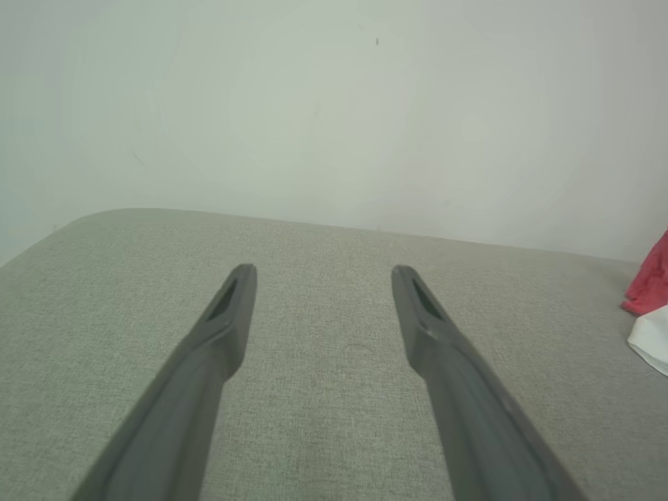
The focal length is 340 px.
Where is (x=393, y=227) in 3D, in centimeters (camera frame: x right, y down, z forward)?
(11.9, -4.6, 68.5)

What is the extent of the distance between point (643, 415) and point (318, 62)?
0.589 meters

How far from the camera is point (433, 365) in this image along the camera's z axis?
0.079 meters

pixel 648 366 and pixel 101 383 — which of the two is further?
pixel 648 366

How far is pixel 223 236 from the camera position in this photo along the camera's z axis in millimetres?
399

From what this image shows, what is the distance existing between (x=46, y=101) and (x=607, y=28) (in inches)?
37.59

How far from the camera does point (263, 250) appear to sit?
1.245 feet

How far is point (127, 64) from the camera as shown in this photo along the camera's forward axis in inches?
21.31

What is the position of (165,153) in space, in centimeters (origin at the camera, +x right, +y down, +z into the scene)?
(-30.8, -17.9, 60.3)

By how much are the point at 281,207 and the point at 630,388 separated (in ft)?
1.811

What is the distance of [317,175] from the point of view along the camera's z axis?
2.076 ft

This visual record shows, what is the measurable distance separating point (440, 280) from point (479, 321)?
6.8cm

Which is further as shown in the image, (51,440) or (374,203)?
(374,203)

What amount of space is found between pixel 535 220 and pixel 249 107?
588 mm

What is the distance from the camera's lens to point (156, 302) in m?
0.280

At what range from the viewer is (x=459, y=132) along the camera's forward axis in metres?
0.612

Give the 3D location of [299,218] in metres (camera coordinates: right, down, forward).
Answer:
(-0.068, -0.063, 0.667)

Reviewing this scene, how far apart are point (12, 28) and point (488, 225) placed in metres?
0.921

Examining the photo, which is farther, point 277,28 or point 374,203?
point 374,203

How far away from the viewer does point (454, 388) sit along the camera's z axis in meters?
0.070

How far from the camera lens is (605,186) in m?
0.665

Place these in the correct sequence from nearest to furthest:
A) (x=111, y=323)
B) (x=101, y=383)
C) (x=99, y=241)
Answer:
(x=101, y=383) < (x=111, y=323) < (x=99, y=241)

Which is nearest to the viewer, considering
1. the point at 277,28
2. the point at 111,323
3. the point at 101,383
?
the point at 101,383
